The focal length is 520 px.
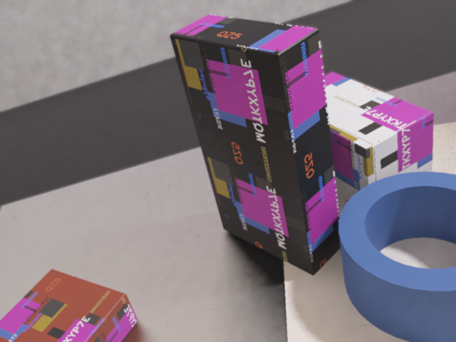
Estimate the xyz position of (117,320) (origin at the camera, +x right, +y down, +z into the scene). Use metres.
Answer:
(-0.075, 0.102, 0.354)

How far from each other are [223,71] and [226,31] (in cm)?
2.5

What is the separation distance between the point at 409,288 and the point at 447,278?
0.02 metres

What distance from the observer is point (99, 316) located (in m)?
0.34

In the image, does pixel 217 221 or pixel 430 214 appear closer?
pixel 430 214

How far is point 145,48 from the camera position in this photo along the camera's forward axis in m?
2.88

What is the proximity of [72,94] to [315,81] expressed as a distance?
2678mm

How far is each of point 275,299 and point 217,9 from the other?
2710 millimetres

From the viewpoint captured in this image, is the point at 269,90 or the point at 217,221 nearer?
the point at 269,90

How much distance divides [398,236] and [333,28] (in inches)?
102.58

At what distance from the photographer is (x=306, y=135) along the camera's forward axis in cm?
31.5

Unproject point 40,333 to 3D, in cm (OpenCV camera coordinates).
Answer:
(-12.3, 10.7, 34.3)

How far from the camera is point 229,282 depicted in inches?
15.19

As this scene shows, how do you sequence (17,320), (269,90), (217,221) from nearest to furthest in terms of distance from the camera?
1. (269,90)
2. (17,320)
3. (217,221)

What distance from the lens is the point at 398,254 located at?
37.2 centimetres

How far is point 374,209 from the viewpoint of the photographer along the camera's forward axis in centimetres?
35.3

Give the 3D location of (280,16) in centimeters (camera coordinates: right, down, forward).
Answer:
(30.3, -89.6, 301.5)

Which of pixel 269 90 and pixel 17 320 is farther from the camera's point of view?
pixel 17 320

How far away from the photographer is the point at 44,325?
0.35m

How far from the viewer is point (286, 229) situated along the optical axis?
363 mm

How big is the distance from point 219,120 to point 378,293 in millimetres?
148

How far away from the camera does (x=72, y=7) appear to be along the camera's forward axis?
2.66 m

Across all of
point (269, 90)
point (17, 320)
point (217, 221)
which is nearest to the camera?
point (269, 90)
